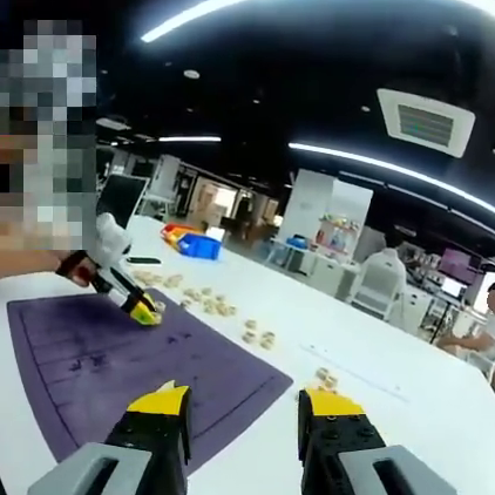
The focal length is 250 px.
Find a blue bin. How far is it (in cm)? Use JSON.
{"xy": [194, 244], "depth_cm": 99.8}
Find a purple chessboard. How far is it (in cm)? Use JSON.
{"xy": [89, 360], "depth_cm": 27.5}
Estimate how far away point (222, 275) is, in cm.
88.3
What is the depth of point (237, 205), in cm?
518.7
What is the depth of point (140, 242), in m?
0.988
